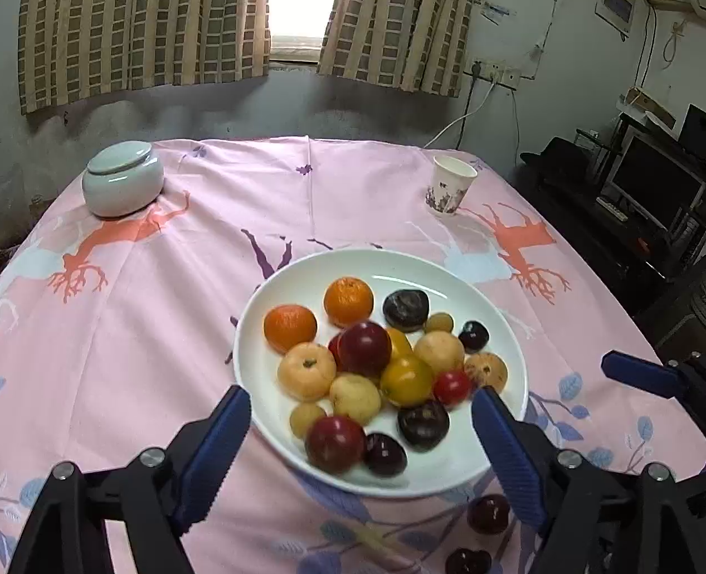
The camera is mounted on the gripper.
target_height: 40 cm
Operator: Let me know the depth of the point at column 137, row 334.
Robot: 11.0 in
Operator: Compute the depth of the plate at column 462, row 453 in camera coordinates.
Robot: 9.3 in
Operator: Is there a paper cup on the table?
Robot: Yes, there is.
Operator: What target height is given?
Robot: The target height is 40 cm.
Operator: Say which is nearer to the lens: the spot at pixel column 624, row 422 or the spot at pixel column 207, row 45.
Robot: The spot at pixel column 624, row 422
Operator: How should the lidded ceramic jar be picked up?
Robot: Grip it gently around the body and keep it upright so the lid doesn't slide off.
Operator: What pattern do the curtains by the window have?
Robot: They have vertical stripes with rows of small rectangular blocks.
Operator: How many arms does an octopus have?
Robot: Eight arms.
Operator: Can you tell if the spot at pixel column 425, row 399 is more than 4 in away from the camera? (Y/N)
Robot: Y
